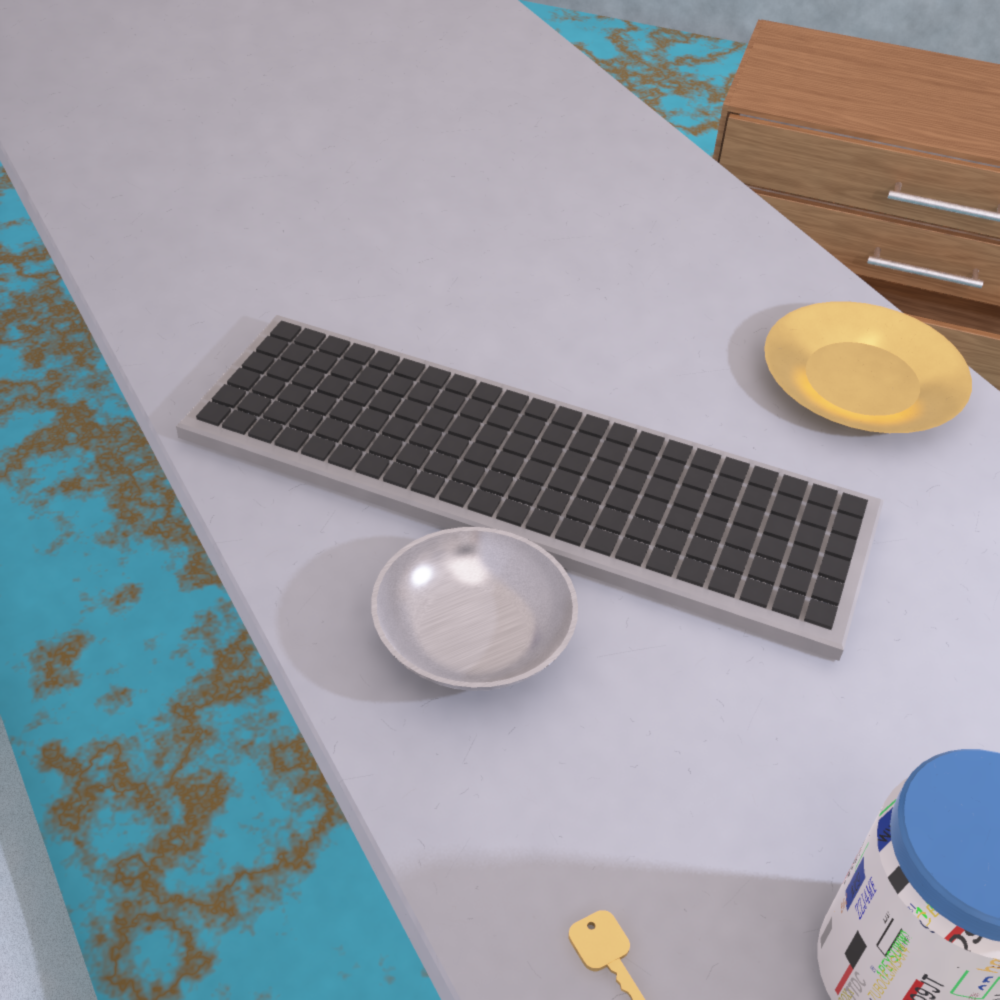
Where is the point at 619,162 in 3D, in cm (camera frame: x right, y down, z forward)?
(10.3, -29.2, 108.0)

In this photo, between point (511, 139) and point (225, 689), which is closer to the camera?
point (511, 139)

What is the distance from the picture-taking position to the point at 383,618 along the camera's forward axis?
0.69 meters

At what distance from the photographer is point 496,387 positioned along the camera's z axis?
837 millimetres

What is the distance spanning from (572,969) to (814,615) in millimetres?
249

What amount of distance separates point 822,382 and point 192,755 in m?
0.97

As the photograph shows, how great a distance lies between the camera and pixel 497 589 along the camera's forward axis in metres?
0.73

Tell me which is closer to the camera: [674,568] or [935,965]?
[935,965]

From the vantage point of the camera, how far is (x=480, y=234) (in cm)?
99.2

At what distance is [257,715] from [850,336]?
95.1cm

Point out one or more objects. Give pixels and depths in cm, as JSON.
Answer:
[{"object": "keyboard", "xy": [549, 480], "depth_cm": 78.2}, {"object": "key", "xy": [604, 948], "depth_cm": 58.2}]

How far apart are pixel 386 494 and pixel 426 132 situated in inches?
18.14

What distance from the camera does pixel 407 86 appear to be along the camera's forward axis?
115.5cm

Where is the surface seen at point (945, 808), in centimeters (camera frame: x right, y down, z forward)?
(17.7, 12.3, 49.7)

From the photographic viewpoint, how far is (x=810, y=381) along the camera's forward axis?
2.882 feet

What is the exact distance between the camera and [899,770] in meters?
0.66

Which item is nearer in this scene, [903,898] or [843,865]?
[903,898]

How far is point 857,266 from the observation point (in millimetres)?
1757
